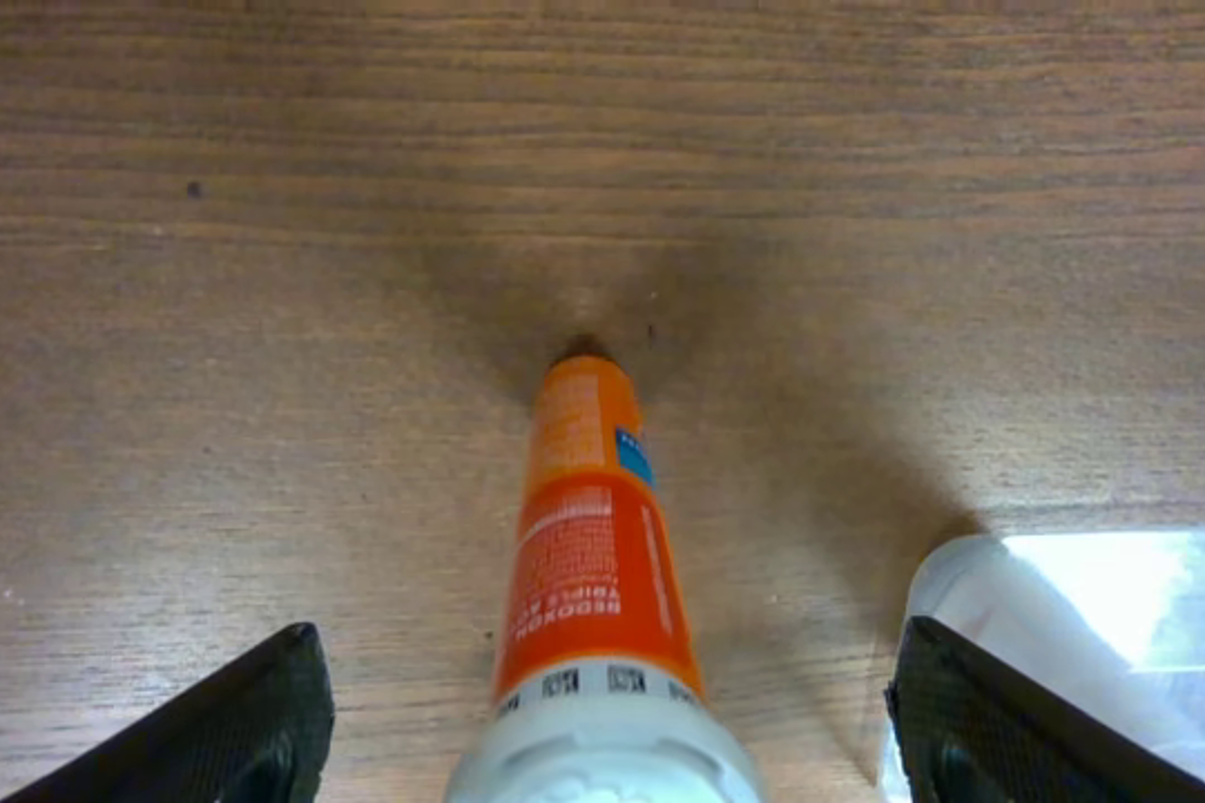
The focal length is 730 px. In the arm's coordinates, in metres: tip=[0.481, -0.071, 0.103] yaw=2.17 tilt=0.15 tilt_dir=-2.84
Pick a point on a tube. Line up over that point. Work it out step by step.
Tube: pixel (596, 556)
Going straight down, the gripper lands at: (598, 401)
Error right in the picture ≈ -0.003 m
Error up in the picture ≈ 0.010 m (as if seen from straight overhead; perspective puts the point's pixel below the landing spot)
Picture right, in the arm's axes = (cos(yaw), sin(yaw)) = (cos(2.17), sin(2.17)) = (-0.564, 0.826)
Picture up, in the arm's axes = (-sin(yaw), cos(yaw)) = (-0.826, -0.564)
Move = error right × picture right + error up × picture up = -0.003 × (-0.564, 0.826) + 0.010 × (-0.826, -0.564) = (-0.007, -0.008) m
New position = tip + move = (0.481, -0.071) + (-0.007, -0.008) = (0.474, -0.079) m
Length of the move = √((-0.007)² + (-0.008)²) = 0.011 m
Lined up to begin with (within 0.02 m)? 0.011 < 0.02, so yes
